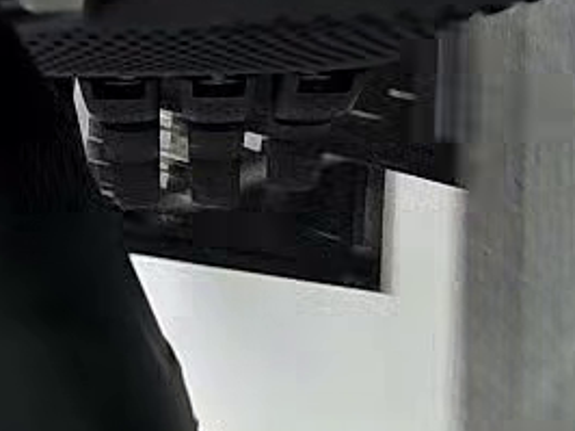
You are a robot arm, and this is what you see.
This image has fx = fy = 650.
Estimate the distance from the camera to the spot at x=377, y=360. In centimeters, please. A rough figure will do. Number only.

78

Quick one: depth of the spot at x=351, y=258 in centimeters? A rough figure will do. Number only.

77

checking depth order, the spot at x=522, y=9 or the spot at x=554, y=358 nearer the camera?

spot at x=554, y=358

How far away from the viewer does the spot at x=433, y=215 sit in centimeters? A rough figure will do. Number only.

87

